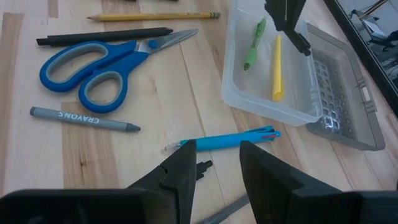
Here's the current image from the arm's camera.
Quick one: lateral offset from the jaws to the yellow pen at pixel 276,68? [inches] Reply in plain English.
Centering the tool tip on the yellow pen at pixel 276,68 calls for a sideways translation of 4.1 in to the right.

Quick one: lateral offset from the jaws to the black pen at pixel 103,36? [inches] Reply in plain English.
Centering the tool tip on the black pen at pixel 103,36 calls for a sideways translation of 4.5 in to the left.

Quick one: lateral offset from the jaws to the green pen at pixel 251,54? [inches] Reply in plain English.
Centering the tool tip on the green pen at pixel 251,54 calls for a sideways translation of 2.5 in to the right.

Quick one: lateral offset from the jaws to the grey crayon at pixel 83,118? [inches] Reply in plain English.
Centering the tool tip on the grey crayon at pixel 83,118 calls for a sideways translation of 4.4 in to the left.

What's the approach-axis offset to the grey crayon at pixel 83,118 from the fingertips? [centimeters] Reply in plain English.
Depth-wise, along the approach, the grey crayon at pixel 83,118 lies in front of the fingers by 6.6 cm.

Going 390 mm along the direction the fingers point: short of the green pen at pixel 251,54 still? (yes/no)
no

